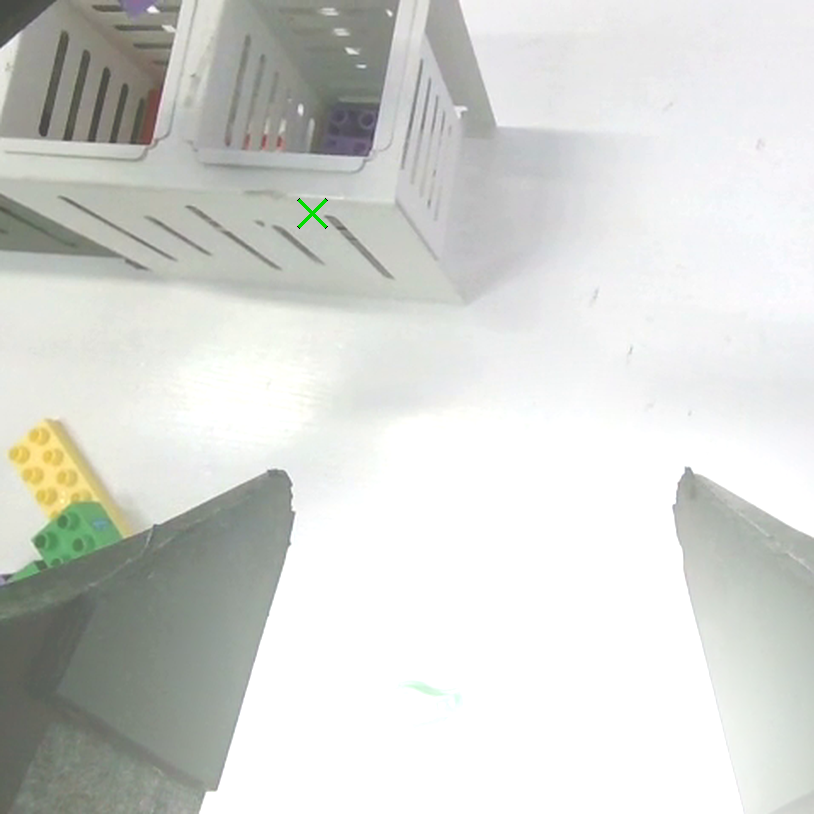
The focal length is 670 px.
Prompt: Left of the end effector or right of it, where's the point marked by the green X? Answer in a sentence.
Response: To line up with the point marked by the green X, the gripper must shift left.

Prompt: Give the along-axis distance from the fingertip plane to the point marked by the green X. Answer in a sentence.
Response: The fingertips would draw even with the point marked by the green X after a forward move of 5.7 inches.

